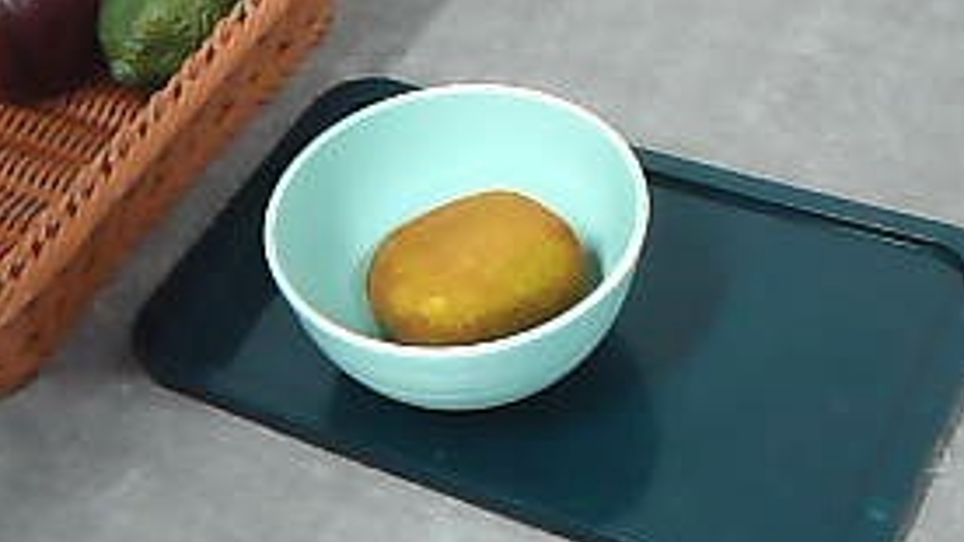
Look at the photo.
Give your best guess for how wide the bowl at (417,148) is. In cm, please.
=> 11.5 cm.
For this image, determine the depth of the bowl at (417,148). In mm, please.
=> 527 mm.
